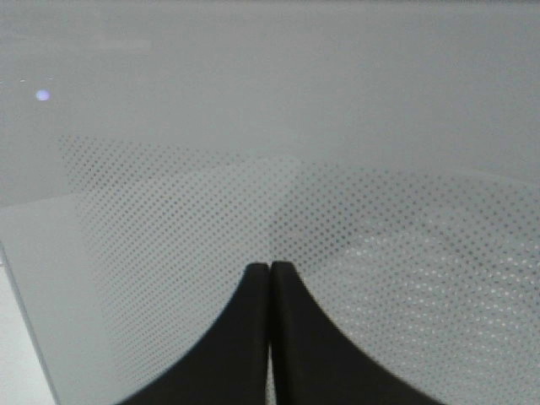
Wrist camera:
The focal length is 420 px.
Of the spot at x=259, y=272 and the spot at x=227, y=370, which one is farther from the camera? Probably the spot at x=259, y=272.
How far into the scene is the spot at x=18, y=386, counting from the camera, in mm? Approximately 290 mm.
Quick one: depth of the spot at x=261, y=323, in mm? Estimated at 86 mm.
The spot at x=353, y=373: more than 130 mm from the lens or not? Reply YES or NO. NO
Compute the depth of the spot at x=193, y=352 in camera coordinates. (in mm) That's 74 mm.
